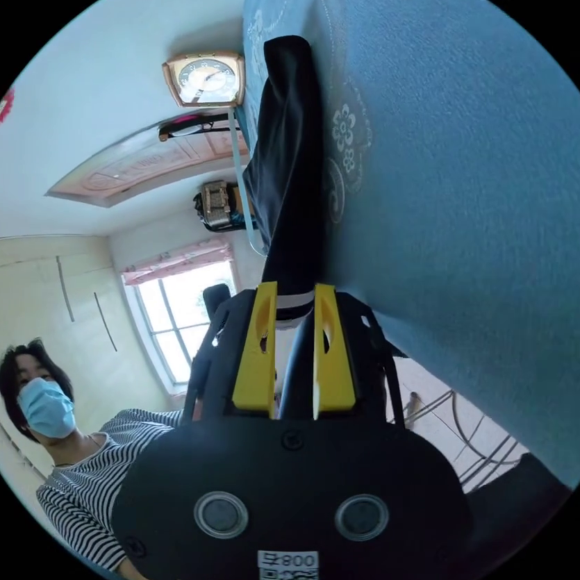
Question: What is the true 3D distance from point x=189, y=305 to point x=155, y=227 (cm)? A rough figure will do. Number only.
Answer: 156

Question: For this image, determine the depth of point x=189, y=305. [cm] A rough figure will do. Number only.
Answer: 343

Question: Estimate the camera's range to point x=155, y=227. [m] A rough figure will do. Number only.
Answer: 2.82

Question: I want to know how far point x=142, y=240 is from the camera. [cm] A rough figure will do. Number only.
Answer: 283

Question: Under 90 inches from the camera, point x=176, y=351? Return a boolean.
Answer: False

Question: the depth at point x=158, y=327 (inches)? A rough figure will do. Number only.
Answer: 136

